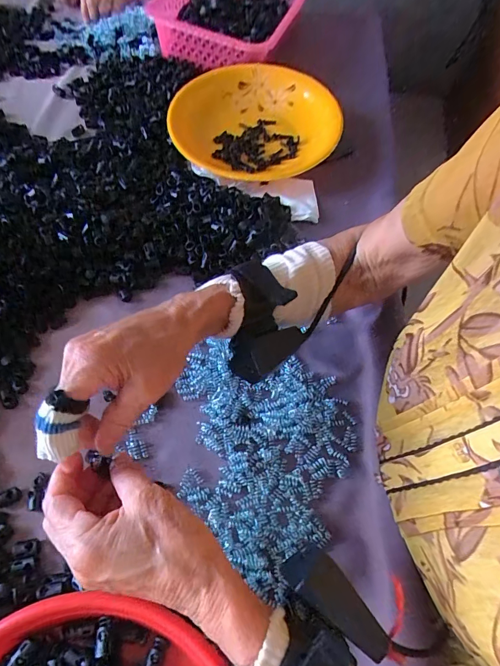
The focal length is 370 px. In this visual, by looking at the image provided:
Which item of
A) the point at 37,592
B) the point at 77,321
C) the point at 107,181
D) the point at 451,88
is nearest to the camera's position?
the point at 37,592

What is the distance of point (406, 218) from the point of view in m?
0.301

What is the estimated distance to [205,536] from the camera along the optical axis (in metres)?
0.198

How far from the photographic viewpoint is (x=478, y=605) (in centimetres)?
20.2

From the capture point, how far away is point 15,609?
0.250 metres

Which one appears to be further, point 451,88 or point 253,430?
point 451,88

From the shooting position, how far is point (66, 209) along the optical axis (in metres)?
0.446

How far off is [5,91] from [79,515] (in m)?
0.763

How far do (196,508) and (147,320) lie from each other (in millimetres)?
186

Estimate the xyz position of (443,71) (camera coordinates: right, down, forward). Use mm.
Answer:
(640, -865, 1466)

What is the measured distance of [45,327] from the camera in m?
0.407

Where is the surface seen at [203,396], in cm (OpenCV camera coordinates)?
(-5.0, 6.8, 38.4)

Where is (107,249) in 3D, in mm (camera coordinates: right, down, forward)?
(-170, -95, 443)

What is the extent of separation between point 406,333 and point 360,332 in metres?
0.120

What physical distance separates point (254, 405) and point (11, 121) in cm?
60.7

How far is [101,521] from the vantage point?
19.4 centimetres

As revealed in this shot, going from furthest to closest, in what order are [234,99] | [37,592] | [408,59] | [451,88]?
[451,88] → [408,59] → [234,99] → [37,592]

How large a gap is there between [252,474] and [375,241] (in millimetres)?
232

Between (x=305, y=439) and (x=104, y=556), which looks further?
(x=305, y=439)

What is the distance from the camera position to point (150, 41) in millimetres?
731

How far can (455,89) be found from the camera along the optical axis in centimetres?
153.6

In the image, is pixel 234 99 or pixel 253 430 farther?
pixel 234 99

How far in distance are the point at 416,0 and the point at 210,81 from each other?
1.012 m
